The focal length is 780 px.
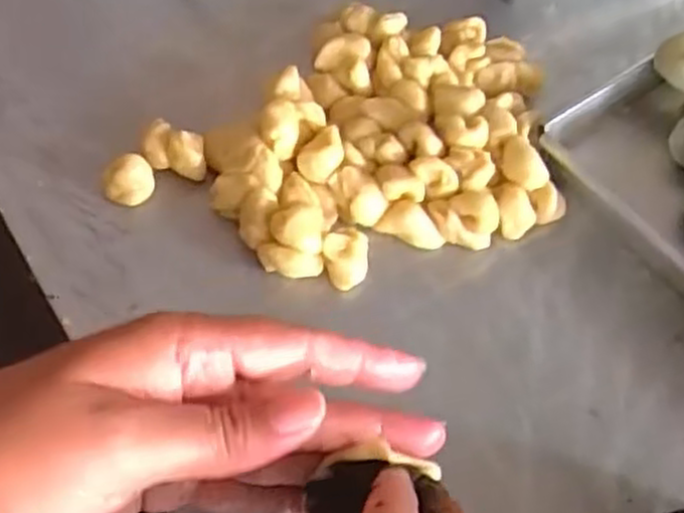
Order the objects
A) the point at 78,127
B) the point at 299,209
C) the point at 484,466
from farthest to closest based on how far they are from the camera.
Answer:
the point at 78,127 → the point at 299,209 → the point at 484,466

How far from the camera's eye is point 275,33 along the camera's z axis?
0.47 m

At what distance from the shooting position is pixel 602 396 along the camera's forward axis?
0.37m

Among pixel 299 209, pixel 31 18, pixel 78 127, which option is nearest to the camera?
pixel 299 209

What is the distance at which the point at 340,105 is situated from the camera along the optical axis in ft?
1.42

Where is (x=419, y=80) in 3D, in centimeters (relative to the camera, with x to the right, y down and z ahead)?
(4.3, -9.6, 42.9)

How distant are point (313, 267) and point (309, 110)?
0.09 meters

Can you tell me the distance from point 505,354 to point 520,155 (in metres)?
0.10

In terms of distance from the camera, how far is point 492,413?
0.35 meters

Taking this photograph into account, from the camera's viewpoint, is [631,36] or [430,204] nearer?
[430,204]

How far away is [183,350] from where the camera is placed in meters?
0.25

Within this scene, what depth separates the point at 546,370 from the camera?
371mm

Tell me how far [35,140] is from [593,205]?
303 millimetres

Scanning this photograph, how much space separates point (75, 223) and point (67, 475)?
0.20 m

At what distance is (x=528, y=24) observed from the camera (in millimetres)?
528

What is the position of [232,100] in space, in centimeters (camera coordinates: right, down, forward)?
(-6.2, -8.9, 44.7)

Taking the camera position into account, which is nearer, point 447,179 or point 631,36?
point 447,179

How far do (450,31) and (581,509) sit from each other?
0.28 meters

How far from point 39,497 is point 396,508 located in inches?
4.11

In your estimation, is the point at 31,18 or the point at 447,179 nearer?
the point at 447,179

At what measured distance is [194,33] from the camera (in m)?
0.47

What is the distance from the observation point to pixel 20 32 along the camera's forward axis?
1.530 feet

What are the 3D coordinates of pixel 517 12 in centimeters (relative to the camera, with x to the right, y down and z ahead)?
(11.8, -16.3, 52.3)
